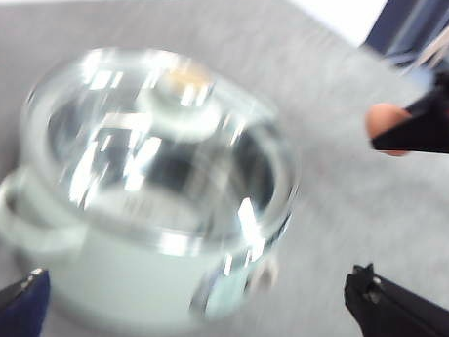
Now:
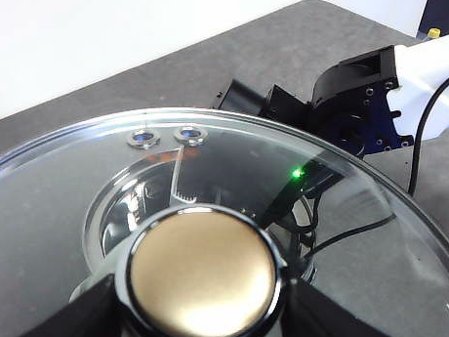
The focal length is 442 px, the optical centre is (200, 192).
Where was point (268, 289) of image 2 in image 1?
moved
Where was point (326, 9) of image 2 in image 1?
[288, 5]
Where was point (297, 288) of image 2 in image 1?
on the gripper
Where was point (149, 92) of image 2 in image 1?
[101, 26]
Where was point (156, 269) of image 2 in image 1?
moved
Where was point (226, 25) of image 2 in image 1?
out of view
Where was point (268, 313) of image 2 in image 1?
moved
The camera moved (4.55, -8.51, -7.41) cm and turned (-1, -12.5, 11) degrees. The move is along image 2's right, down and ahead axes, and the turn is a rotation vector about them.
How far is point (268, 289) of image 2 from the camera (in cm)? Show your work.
In image 1: it moved, so can't triangulate
Estimated depth ≈ 10.9 cm
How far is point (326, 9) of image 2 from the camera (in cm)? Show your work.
In image 1: (288, 5)
Lens distortion: small
With the camera's turn undone = (288, 5) rotated by (1, 12.5, -11) degrees = (353, -40)
Shift in y = -40 − 9 = -49 px
Pixels from centre = -40 − 192 = -232 px
Depth = (focal length × move down − pixels from centre × move ahead) / shift = (442 × (-8.51) − (-232) × (-7.41)) / (-49) = (-3761.42 − 1719.12) / (-49) = -5480.54 / (-49) = 111.8 cm
